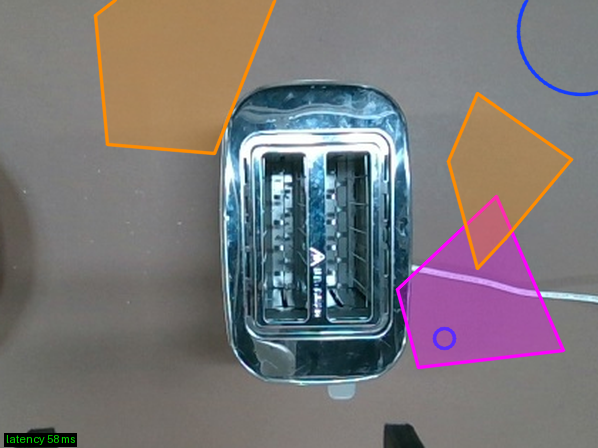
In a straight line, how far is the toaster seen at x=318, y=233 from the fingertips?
297 mm
